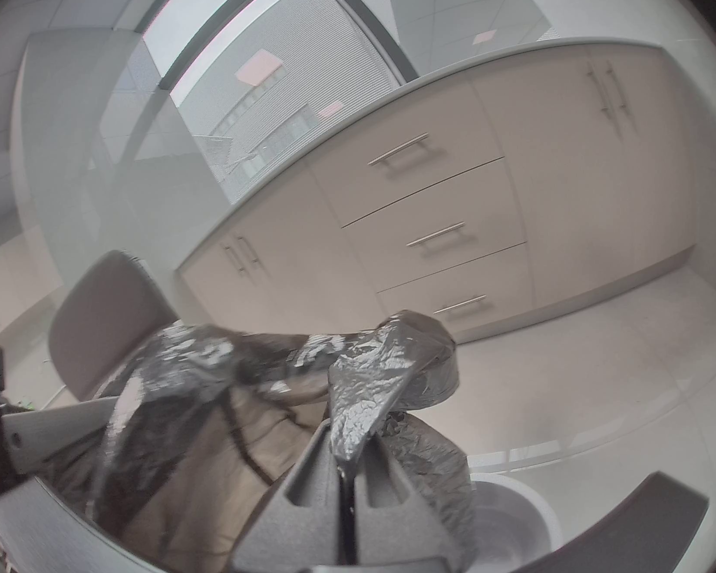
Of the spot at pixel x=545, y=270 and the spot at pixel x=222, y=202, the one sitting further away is the spot at pixel x=222, y=202.
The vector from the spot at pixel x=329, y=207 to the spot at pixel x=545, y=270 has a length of 63 centimetres.
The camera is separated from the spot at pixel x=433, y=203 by 54 centimetres.
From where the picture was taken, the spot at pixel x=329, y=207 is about 60 centimetres away.
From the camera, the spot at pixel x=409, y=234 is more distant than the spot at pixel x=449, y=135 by 14 centimetres.
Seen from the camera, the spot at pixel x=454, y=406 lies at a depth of 58 centimetres.
